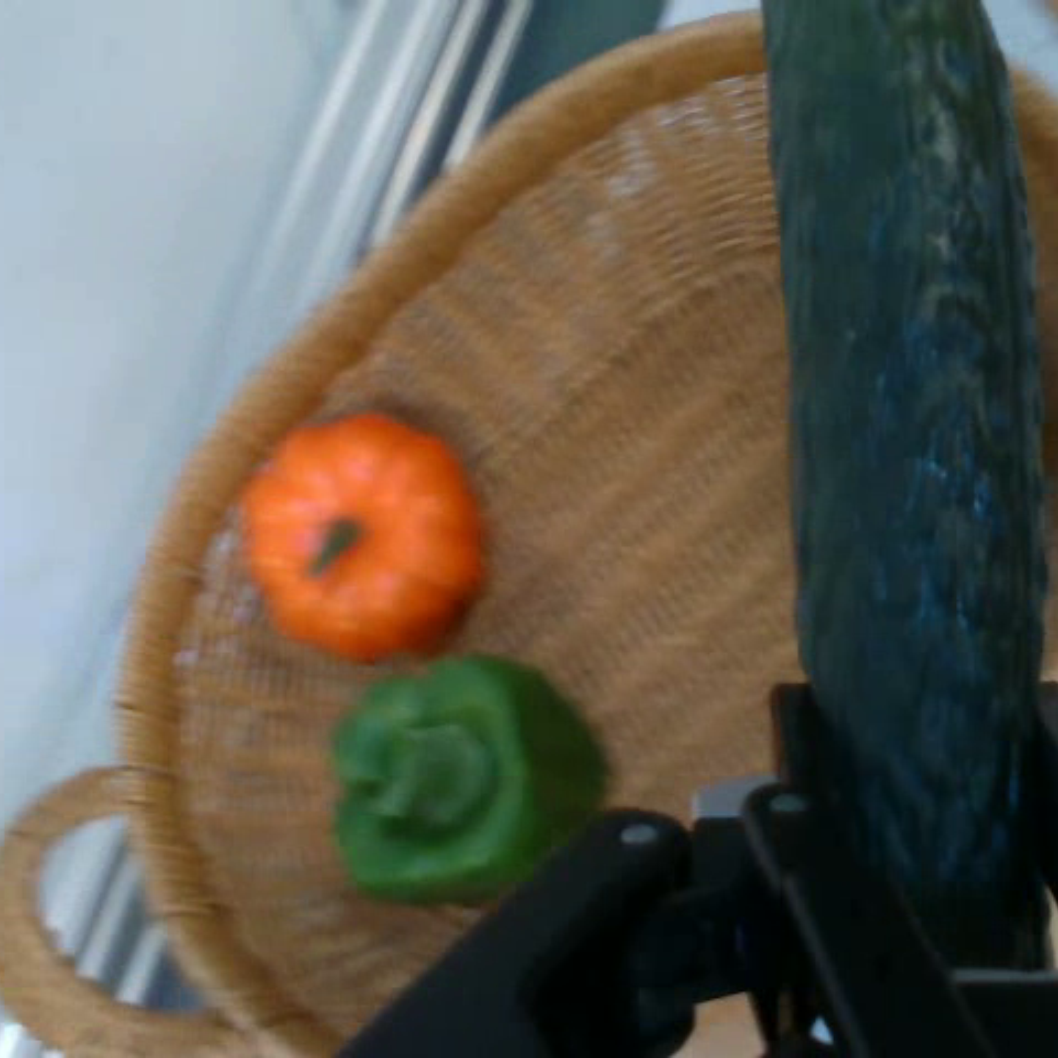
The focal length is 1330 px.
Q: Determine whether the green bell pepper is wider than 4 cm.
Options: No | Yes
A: Yes
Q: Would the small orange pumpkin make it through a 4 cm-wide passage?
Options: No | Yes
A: No
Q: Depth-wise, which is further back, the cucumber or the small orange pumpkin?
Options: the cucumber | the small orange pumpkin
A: the small orange pumpkin
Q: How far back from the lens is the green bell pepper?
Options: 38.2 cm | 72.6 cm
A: 38.2 cm
